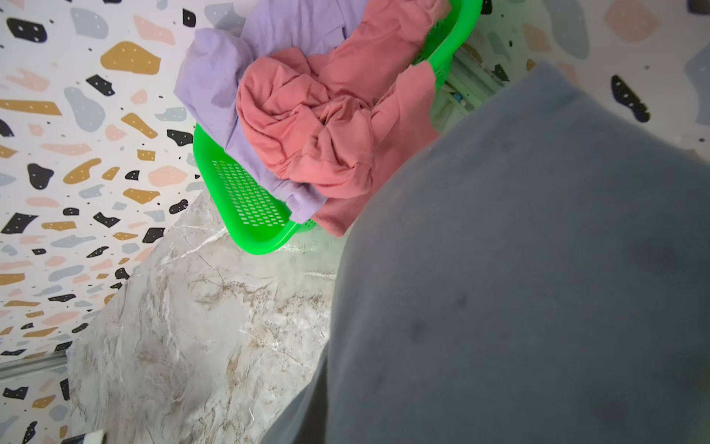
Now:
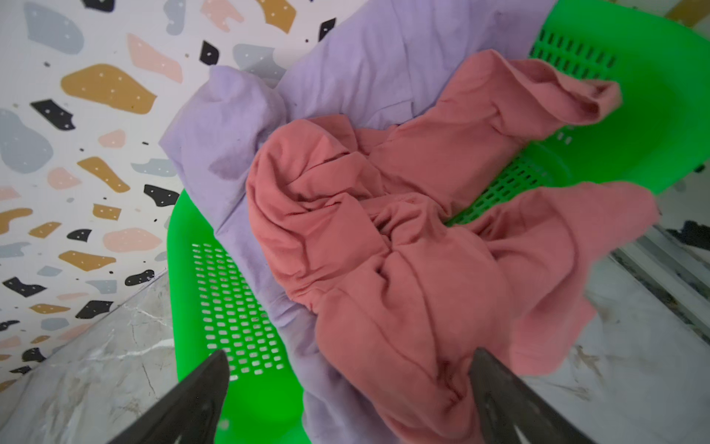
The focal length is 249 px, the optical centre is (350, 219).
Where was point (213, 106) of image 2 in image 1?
[203, 59]
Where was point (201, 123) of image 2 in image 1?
[199, 72]
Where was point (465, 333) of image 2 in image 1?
[343, 147]
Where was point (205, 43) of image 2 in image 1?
[184, 10]
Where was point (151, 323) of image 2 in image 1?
[197, 231]
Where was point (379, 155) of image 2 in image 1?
[324, 74]
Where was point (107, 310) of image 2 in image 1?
[162, 235]
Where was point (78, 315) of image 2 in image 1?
[144, 240]
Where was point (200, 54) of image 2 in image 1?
[183, 20]
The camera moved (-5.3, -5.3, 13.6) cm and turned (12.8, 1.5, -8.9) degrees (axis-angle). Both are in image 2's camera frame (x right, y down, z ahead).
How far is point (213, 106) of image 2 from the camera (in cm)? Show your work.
Same point in image 1: (203, 59)
Lens distortion: small, but non-square pixels can throw off triangulation
Estimated depth ≈ 19.5 cm
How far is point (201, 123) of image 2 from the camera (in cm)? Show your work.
Same point in image 1: (199, 72)
Lens distortion: small, but non-square pixels can throw off triangulation
Estimated depth ≈ 19.6 cm
